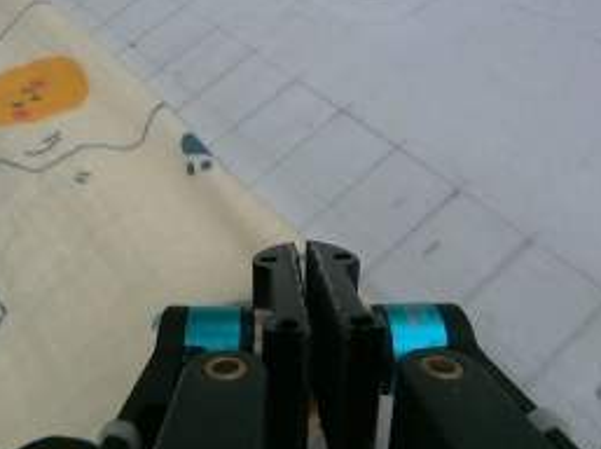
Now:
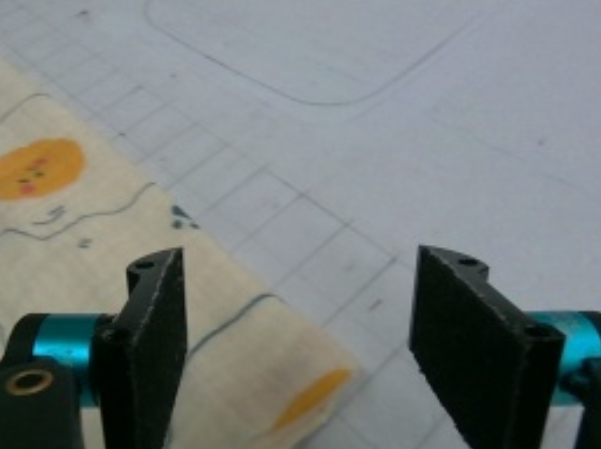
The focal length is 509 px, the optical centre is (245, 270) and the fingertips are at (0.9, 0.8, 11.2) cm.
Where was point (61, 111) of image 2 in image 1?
[62, 19]
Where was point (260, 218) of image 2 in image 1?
[290, 141]
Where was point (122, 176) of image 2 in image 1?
[129, 98]
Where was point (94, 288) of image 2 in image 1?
[91, 230]
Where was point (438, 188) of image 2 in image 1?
[520, 97]
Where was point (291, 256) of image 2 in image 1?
[326, 187]
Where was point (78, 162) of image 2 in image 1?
[80, 85]
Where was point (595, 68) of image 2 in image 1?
out of view
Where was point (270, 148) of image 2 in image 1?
[305, 53]
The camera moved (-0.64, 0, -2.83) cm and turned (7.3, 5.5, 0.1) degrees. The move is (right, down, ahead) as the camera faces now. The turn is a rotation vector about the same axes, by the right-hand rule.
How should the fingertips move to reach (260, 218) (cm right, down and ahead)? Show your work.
In image 1: (290, 141)
Lens distortion: small
Corrected for the turn = (290, 141) rotated by (-7.3, -5.5, -0.1) degrees = (240, 209)
Disparity in x = 240 − 260 = -20 px
Pixels from centre = 240 − 245 = -5 px
Depth = (focal length × move right − pixels from centre × move ahead) ÷ disparity = (509 × (-0.64) − (-5) × (-2.83)) ÷ (-20) = (-325.76 − 14.15) ÷ (-20) = -339.91 ÷ (-20) = 17.0 cm
Right of the camera = (x − centre x) × depth ÷ focal length = (260 − 245) × 17.0 ÷ 509 = 0.5 cm
Down from the camera = (y − centre y) × depth ÷ focal length = (218 − 270) × 17.0 ÷ 509 = -1.7 cm
Offset = (right, down, depth) − fingertips = (0.5, -1.7, 17.0) − (0.9, 0.8, 11.2) = (-0.4, -2.5, 5.8) cm
Between the fingers? no
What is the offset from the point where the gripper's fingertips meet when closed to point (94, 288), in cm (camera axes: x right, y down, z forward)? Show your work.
In image 1: (91, 230)
Lens distortion: small
Corrected for the turn = (91, 230) rotated by (-7.3, -5.5, -0.1) degrees = (36, 295)
Disparity in x = 36 − 94 = -58 px
Pixels from centre = 36 − 245 = -209 px
Depth = (focal length × move right − pixels from centre × move ahead) ÷ disparity = (509 × (-0.64) − (-209) × (-2.83)) ÷ (-58) = (-325.76 − 591.47) ÷ (-58) = -917.23 ÷ (-58) = 15.8 cm
Right of the camera = (x − centre x) × depth ÷ focal length = (94 − 245) × 15.8 ÷ 509 = -4.7 cm
Down from the camera = (y − centre y) × depth ÷ focal length = (288 − 270) × 15.8 ÷ 509 = 0.6 cm
Offset = (right, down, depth) − fingertips = (-4.7, 0.6, 15.8) − (0.9, 0.8, 11.2) = (-5.6, -0.2, 4.6) cm
Between the fingers? no
